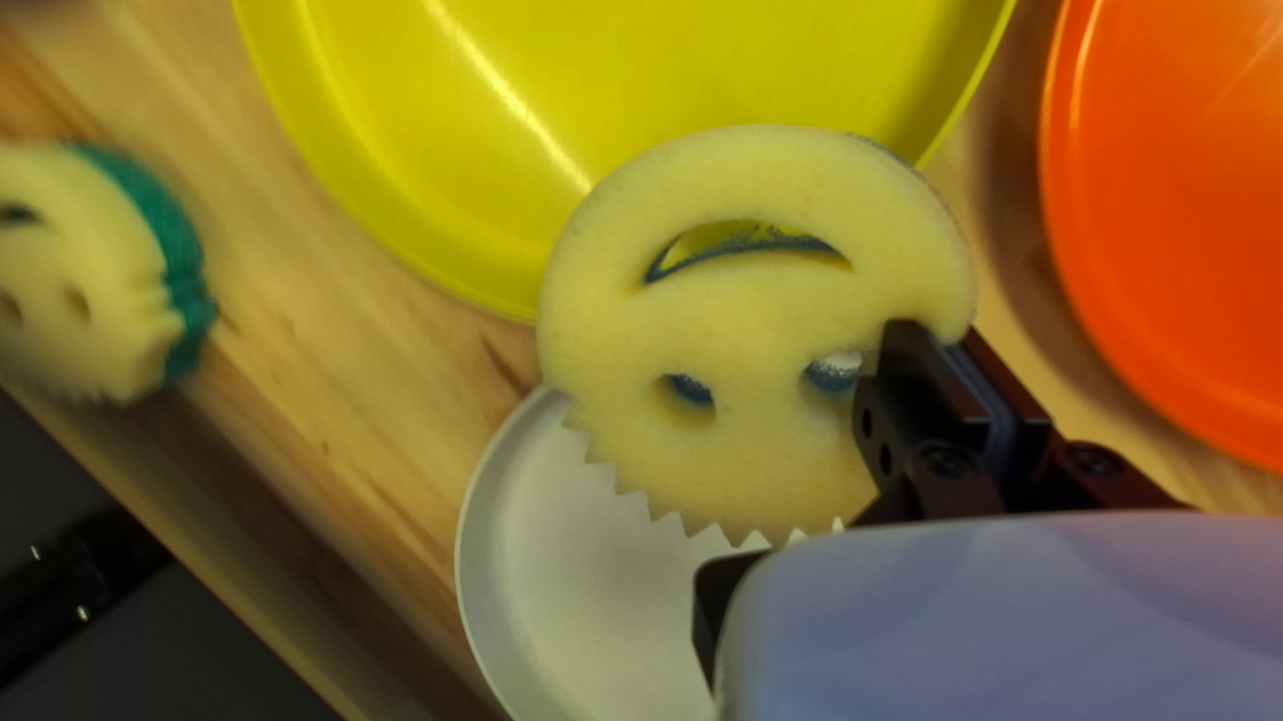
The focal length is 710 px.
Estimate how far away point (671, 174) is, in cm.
14.3
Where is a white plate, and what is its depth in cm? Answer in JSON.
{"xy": [572, 571], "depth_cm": 32.2}
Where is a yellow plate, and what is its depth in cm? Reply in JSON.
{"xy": [465, 106], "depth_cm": 25.6}
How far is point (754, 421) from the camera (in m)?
0.166
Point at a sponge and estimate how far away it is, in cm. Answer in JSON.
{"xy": [764, 239], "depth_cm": 15.4}
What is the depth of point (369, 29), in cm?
25.4
